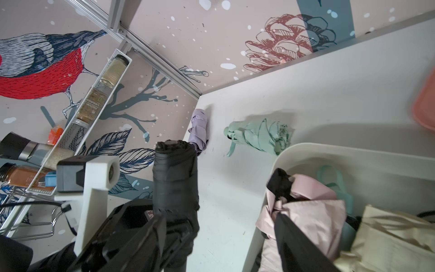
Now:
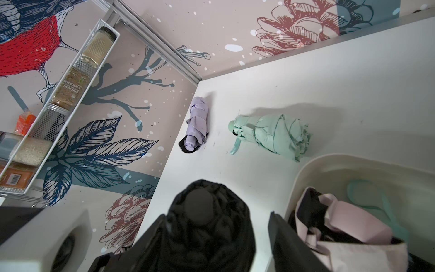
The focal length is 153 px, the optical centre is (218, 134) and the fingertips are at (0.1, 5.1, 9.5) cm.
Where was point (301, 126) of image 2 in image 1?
[278, 125]
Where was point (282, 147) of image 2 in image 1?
[265, 144]
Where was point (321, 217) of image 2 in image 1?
[289, 190]
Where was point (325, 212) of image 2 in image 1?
[291, 186]
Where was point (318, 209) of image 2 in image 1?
[288, 185]
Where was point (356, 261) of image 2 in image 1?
[305, 212]
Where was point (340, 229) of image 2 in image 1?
[298, 193]
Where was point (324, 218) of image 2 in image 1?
[290, 190]
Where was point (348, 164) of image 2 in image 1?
[314, 153]
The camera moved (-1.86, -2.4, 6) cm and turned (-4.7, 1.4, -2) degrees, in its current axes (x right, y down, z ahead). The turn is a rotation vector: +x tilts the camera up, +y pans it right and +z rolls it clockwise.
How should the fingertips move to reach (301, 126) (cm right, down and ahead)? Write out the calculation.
Same point in image 1: (278, 125)
Lens distortion: small
Corrected for the turn = (278, 125) rotated by (4.7, -1.4, 2) degrees = (275, 115)
Parallax in x = 275 − 301 = -26 px
Pixels from centre = 275 − 218 = 57 px
Depth = (focal length × move right − pixels from centre × move ahead) / parallax = (153 × (-1.86) − 57 × 6) / (-26) = (-284.58 − 342) / (-26) = -626.58 / (-26) = 24.1 cm
Right of the camera = (x − centre x) × depth / focal length = (301 − 218) × 24.1 / 153 = 13.1 cm
Down from the camera = (y − centre y) × depth / focal length = (126 − 134) × 24.1 / 153 = -1.3 cm
From the fingertips = (right, down, depth) − fingertips = (13.1, -1.3, 24.1) − (0.1, 5.1, 9.5) = (13.0, -6.4, 14.6) cm
Between the fingers? no
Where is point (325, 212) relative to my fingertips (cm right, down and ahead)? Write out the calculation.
Same point in image 1: (291, 186)
Lens distortion: small
Corrected for the turn = (291, 186) rotated by (4.7, -1.4, 2) degrees = (283, 174)
Parallax in x = 283 − 325 = -42 px
Pixels from centre = 283 − 218 = 65 px
Depth = (focal length × move right − pixels from centre × move ahead) / parallax = (153 × (-1.86) − 65 × 6) / (-42) = (-284.58 − 390) / (-42) = -674.58 / (-42) = 16.1 cm
Right of the camera ≈ 11.4 cm
Down from the camera ≈ 7.7 cm
From the fingertips = (right, down, depth) − fingertips = (11.4, 7.7, 16.1) − (0.1, 5.1, 9.5) = (11.3, 2.6, 6.6) cm
Between the fingers? no
